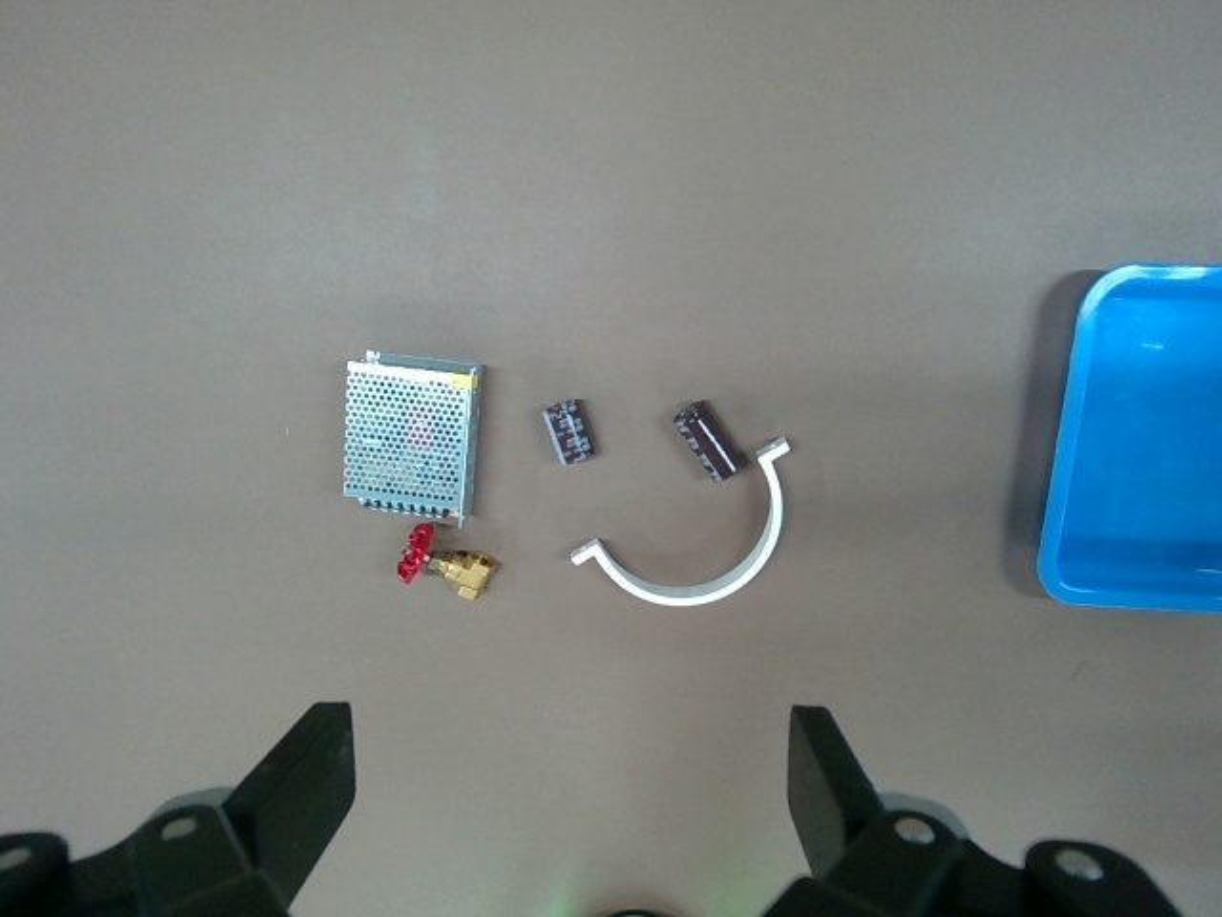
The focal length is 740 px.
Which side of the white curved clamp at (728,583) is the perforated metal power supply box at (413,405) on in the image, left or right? Left
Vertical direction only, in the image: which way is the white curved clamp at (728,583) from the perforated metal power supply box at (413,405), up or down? Down
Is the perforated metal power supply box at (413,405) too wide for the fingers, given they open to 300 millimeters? No
